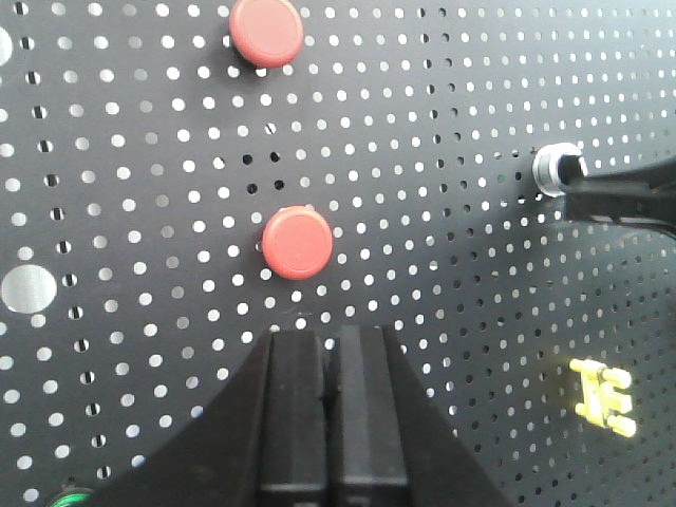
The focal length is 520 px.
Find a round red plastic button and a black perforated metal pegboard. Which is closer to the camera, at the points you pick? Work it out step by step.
Round red plastic button: pixel (297, 241), depth ≈ 27.3 cm
Black perforated metal pegboard: pixel (444, 95), depth ≈ 33.6 cm
Compare the depths: 27.3 < 33.6
Closer: round red plastic button
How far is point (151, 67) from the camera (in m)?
0.262
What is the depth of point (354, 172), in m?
0.310
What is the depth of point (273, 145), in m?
0.288
